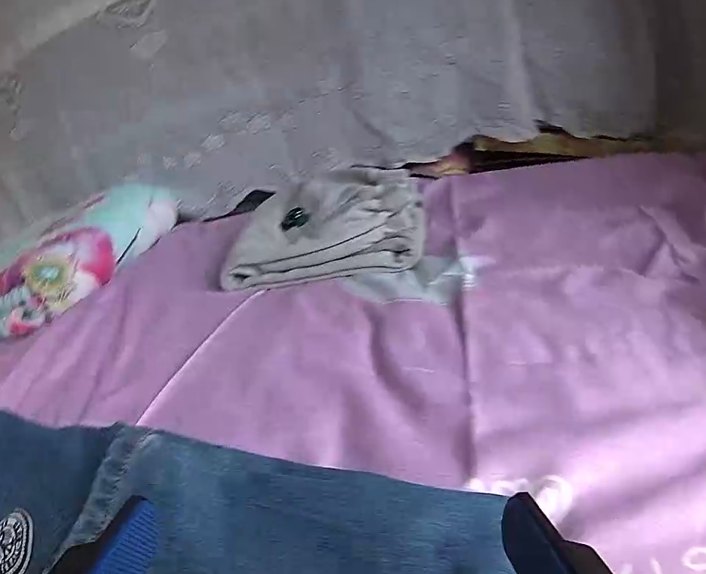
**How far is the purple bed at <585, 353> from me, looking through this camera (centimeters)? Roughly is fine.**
30 centimeters.

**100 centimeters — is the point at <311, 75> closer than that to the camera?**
Yes.

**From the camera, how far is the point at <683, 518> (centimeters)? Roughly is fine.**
15 centimeters.

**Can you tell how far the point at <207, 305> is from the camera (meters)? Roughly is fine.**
0.51 meters.

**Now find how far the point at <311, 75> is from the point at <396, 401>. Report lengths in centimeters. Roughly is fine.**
69 centimeters.

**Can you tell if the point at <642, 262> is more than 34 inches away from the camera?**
No.

